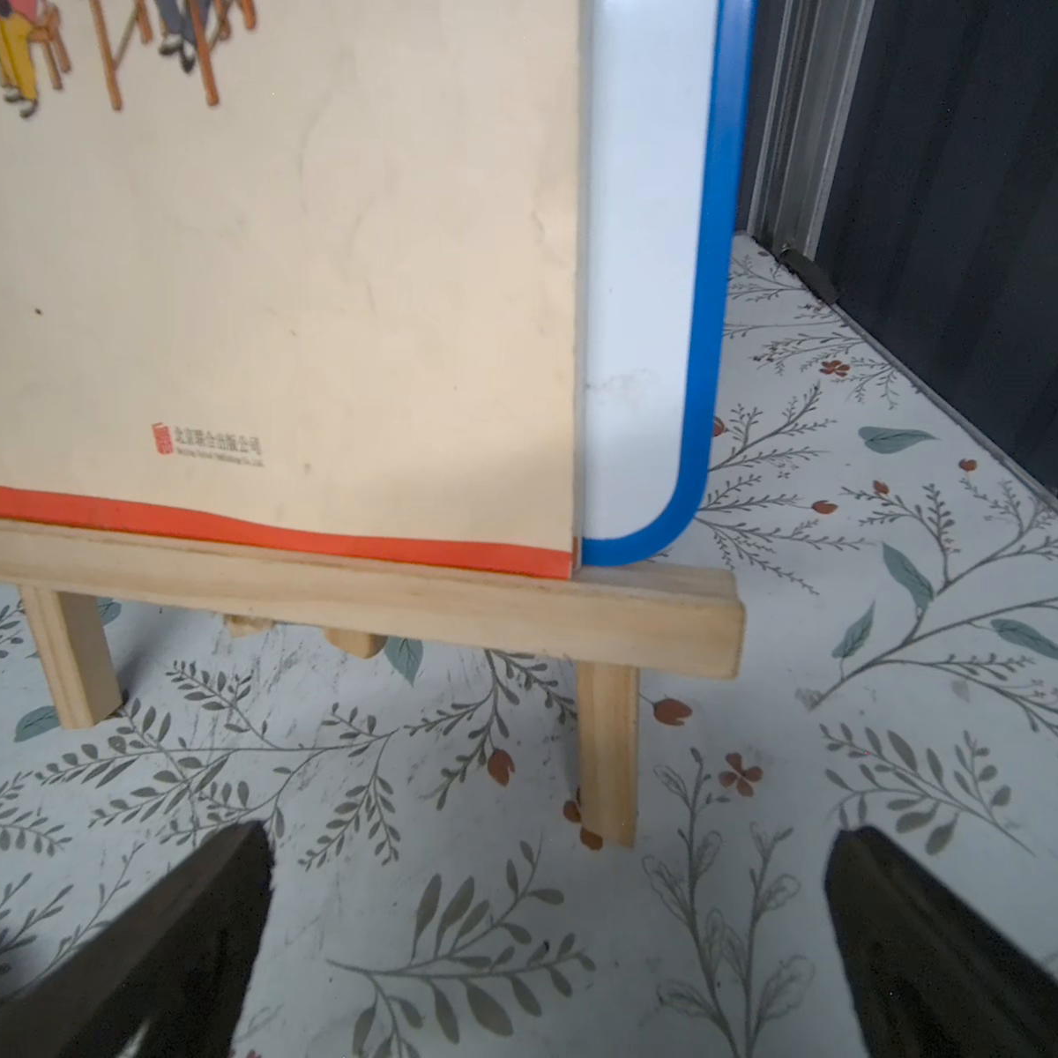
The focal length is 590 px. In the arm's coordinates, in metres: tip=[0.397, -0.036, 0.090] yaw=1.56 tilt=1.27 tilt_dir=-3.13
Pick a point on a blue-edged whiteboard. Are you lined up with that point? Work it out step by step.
Blue-edged whiteboard: at (640, 276)
Where the gripper would land if it went straight down: (577, 982)
Error right in the picture ≈ 0.018 m
Error up in the picture ≈ 0.077 m
Picture right, in the arm's axes = (cos(yaw), sin(yaw)) = (cos(1.56), sin(1.56)) = (0.011, 1.000)
Picture up, in the arm's axes = (-sin(yaw), cos(yaw)) = (-1.000, 0.011)
Move = error right · picture right + error up · picture up = 0.018 · (0.011, 1.000) + 0.077 · (-1.000, 0.011) = (-0.077, 0.019) m
Goal = tip + move = (0.397, -0.036) + (-0.077, 0.019) = (0.320, -0.017) m
Distance to move = √((-0.077)² + 0.019²) = 0.079 m
Lined up (within 0.02 m)? 0.079 ≥ 0.02, so no
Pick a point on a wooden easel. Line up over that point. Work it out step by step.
Wooden easel: at (285, 577)
Where the gripper would land if it went straight down: (577, 982)
Error right in the picture ≈ -0.063 m
Error up in the picture ≈ 0.055 m
Picture right, in the arm's axes = (cos(yaw), sin(yaw)) = (cos(1.56), sin(1.56)) = (0.011, 1.000)
Picture up, in the arm's axes = (-sin(yaw), cos(yaw)) = (-1.000, 0.011)
Move = error right · picture right + error up · picture up = -0.063 · (0.011, 1.000) + 0.055 · (-1.000, 0.011) = (-0.056, -0.062) m
Goal = tip + move = (0.397, -0.036) + (-0.056, -0.062) = (0.341, -0.098) m
Distance to move = √((-0.056)² + (-0.062)²) = 0.084 m
Already lined up (within 0.02 m)? 0.084 ≥ 0.02, so no
